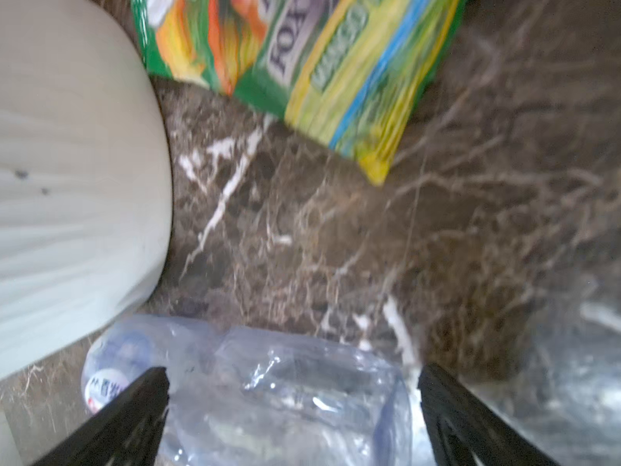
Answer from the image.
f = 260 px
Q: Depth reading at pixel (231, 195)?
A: 5.3 inches
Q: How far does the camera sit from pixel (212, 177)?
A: 5.4 inches
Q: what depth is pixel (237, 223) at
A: 5.3 inches
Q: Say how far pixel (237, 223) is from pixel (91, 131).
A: 3.0 inches
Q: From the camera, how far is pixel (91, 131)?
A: 4.4 inches
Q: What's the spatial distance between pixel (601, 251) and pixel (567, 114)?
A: 1.4 inches
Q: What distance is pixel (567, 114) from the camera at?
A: 3.0 inches
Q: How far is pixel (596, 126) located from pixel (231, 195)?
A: 5.2 inches
